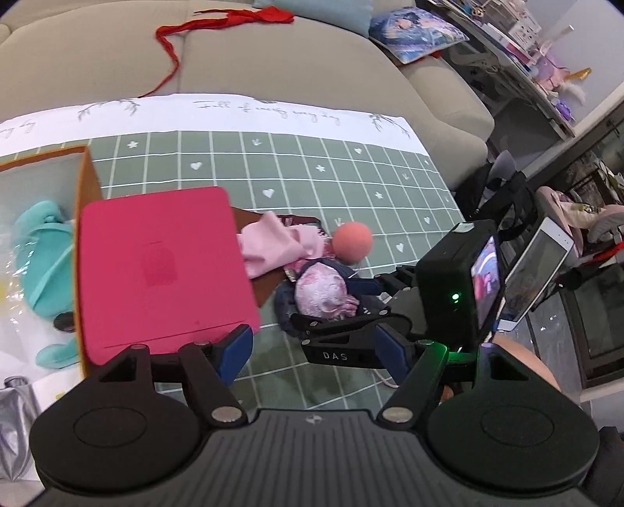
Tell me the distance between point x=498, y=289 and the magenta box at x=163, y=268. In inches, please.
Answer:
9.1 in or so.
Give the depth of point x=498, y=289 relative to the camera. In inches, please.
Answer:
Depth: 7.1 in.
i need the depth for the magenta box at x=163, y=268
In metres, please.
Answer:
It's 0.173 m away.
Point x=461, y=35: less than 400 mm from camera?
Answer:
no
